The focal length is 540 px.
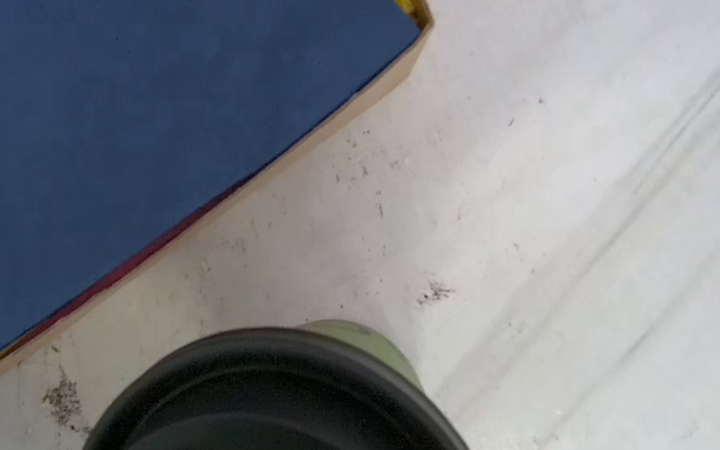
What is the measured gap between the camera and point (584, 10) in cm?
21.0

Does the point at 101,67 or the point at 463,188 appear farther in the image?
the point at 463,188

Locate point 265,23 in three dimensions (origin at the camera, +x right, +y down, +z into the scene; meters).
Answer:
(-0.028, -0.053, 0.156)

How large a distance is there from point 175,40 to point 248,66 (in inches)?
0.88

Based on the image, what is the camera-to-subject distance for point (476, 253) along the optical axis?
8.31 inches

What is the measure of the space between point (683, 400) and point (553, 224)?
8.0 cm

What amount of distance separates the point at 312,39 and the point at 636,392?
170mm

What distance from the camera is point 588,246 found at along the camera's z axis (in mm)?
212

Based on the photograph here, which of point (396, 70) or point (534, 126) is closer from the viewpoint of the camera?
point (396, 70)

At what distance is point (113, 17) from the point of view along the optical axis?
6.04 inches

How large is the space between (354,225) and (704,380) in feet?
0.464

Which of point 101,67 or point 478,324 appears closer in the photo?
point 101,67

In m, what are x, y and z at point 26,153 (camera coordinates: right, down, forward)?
(-0.100, -0.020, 0.153)

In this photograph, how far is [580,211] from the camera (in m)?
0.212

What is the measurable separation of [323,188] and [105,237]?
84 millimetres

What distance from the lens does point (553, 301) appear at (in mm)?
213

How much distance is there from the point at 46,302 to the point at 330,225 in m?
0.102

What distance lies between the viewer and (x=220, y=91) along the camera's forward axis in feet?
0.510

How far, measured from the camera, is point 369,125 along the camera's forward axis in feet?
0.684

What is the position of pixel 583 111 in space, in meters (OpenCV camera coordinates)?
(0.080, -0.038, 0.211)

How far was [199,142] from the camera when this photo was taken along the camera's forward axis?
0.155m
